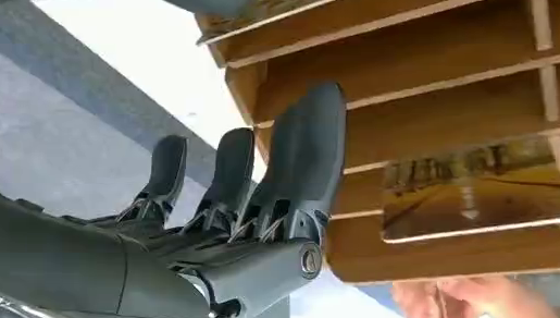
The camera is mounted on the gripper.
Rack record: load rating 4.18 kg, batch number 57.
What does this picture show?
A dark grey robotic hand reaches beside a brown wooden rack with slots holding picture cards, with part of a person's hand at the lower right.
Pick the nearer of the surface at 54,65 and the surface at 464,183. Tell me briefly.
Looks like the surface at 464,183.
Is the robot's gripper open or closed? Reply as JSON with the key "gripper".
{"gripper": "open"}
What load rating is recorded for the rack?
4.18 kg
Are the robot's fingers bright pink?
No, they're dark grey.
